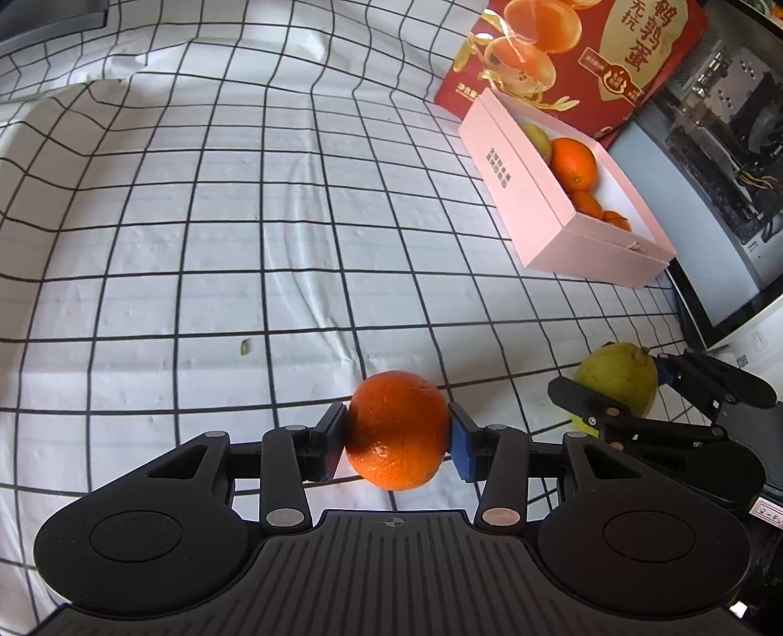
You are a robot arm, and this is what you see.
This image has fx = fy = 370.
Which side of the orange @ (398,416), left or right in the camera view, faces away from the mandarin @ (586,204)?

left

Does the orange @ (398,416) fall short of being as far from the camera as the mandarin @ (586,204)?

yes

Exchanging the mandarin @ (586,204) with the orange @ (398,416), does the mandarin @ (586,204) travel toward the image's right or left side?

left

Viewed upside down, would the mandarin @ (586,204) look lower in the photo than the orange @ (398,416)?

yes

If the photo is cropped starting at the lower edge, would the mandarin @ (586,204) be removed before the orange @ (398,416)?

no

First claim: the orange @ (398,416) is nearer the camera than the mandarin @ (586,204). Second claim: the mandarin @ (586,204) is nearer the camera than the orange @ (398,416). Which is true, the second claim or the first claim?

the first claim

